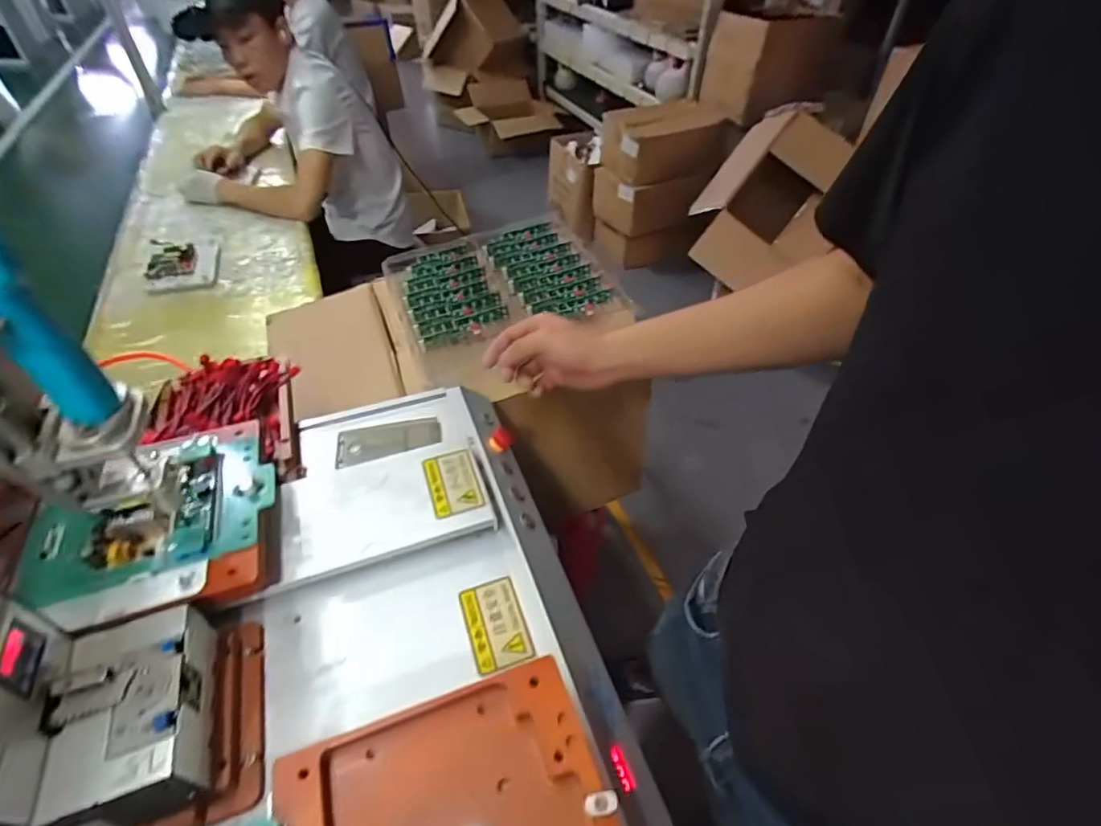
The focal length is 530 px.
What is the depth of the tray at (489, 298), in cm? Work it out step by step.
Edges: (412, 352), (610, 276)
Actual size ≈ 38.5 cm
Apparent size = √((610 − 412)² + (352 − 276)²) = 212 px
Distance from the camera = focal length × actual size / apparent size = 530 × 38.5 / 212 = 96.2 cm
